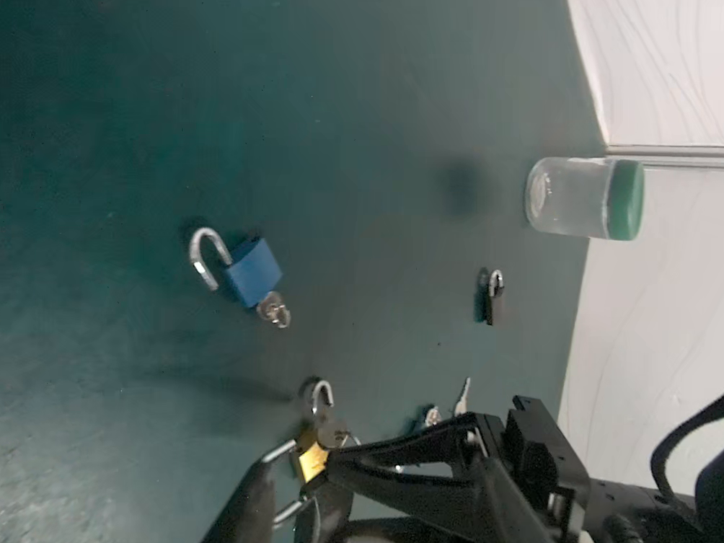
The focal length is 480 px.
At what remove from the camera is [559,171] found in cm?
53.3

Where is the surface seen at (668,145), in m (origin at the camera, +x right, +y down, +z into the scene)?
(0.555, -0.216, 0.848)

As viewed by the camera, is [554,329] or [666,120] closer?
[554,329]

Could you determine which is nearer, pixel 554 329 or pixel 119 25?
pixel 119 25

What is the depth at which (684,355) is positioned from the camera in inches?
30.63

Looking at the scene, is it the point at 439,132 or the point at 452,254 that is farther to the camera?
the point at 452,254

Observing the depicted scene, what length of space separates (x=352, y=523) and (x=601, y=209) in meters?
0.404

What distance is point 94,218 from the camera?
185 millimetres

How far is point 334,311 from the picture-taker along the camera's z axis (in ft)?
1.005

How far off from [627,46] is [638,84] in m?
0.091

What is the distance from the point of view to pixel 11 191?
0.162 metres

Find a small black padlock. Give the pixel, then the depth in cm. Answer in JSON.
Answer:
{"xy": [493, 298], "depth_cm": 49.0}

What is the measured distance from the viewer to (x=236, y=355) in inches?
9.85

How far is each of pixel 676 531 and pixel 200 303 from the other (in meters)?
0.226

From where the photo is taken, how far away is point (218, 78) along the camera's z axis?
0.705 ft

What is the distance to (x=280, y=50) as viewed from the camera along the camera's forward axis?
9.49 inches

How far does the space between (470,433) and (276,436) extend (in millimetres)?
109

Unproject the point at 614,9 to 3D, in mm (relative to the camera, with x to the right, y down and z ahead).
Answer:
(338, -330, 611)
